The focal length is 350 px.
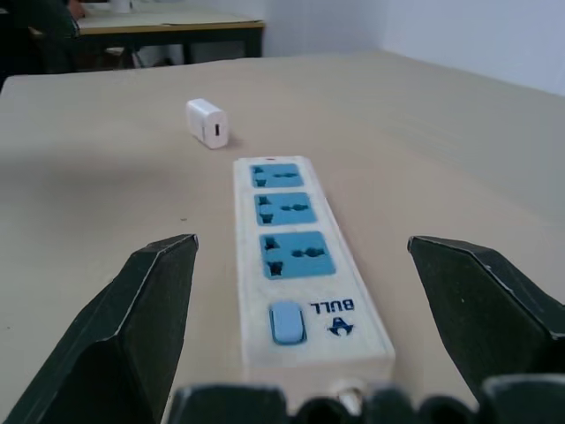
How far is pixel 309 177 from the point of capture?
24.7 centimetres

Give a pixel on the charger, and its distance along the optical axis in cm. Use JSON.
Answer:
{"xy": [207, 123], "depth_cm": 34.7}

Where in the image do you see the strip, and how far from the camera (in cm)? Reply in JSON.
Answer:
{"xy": [296, 255], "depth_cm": 17.9}

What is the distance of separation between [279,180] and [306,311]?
11.5 cm

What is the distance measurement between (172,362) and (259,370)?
0.053 metres

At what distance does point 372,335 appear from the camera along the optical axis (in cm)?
13.6

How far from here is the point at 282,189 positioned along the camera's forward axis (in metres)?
0.231

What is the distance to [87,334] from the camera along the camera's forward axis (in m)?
0.058

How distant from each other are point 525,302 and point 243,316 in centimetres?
10.3

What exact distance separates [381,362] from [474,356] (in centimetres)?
6.3

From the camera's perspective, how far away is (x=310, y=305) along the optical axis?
147 mm

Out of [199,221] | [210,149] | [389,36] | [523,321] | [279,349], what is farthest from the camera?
[389,36]

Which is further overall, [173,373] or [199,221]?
[199,221]

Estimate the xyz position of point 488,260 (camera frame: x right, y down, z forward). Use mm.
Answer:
(44, 10, 73)

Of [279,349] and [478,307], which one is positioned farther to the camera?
[279,349]

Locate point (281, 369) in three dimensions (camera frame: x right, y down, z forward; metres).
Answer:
(0.001, 0.056, 0.124)

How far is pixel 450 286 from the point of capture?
0.269 feet

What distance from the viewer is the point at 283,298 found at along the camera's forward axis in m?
0.150

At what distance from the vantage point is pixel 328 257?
17.3 cm
